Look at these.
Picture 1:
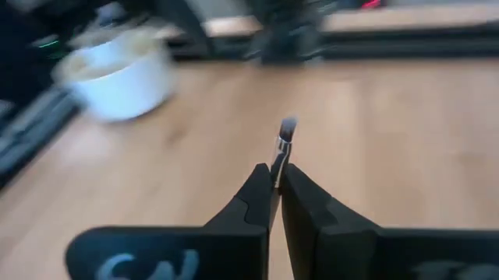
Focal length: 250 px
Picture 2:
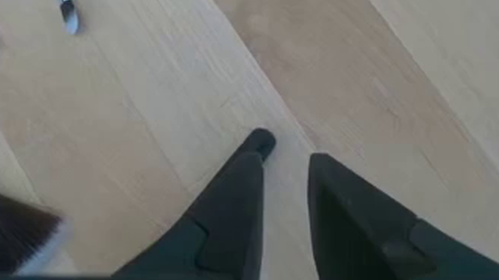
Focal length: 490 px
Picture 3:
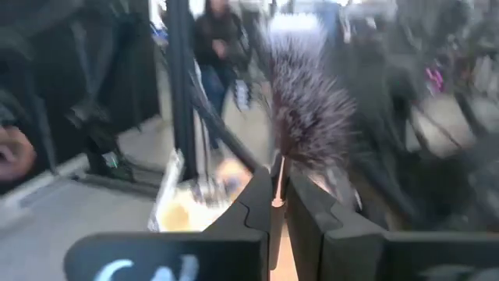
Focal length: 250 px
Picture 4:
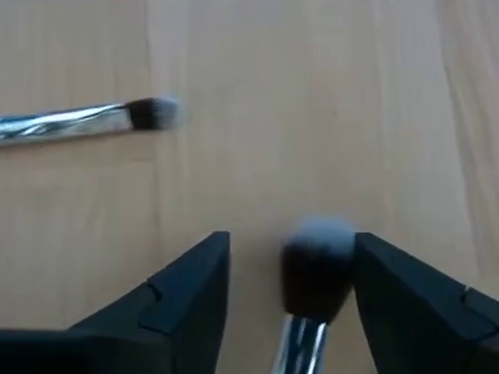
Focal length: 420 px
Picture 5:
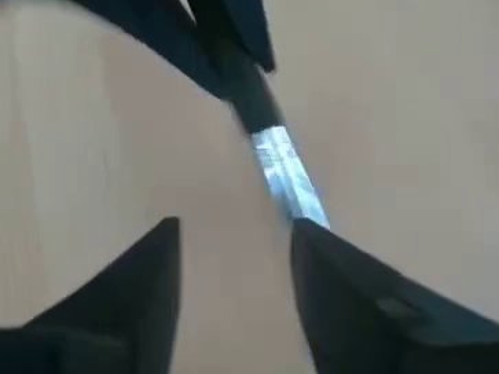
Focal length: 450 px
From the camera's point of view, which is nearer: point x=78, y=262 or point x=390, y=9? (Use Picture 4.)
point x=78, y=262

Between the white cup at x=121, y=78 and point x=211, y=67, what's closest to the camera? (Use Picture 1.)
the white cup at x=121, y=78

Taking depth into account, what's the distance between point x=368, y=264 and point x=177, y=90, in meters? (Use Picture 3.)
0.419 m

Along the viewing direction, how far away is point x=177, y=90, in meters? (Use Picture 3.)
0.422 m

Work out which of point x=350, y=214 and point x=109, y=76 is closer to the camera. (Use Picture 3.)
point x=350, y=214

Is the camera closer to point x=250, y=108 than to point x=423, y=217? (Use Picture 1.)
no

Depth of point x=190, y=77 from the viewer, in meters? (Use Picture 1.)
0.484 m

